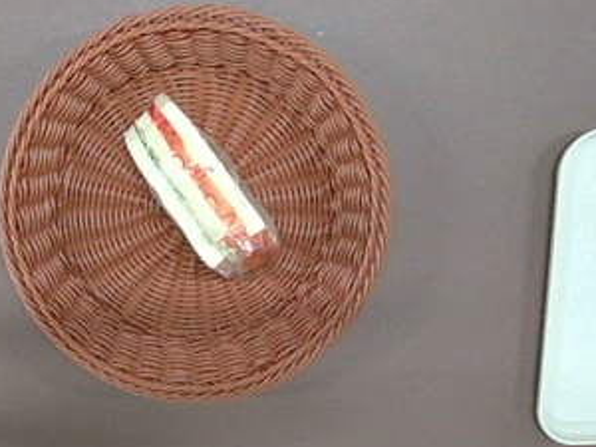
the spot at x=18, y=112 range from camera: 60 cm
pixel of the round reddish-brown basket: x=86, y=277
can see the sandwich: Yes
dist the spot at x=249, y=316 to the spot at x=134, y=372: 10 cm
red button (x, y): Not in this picture
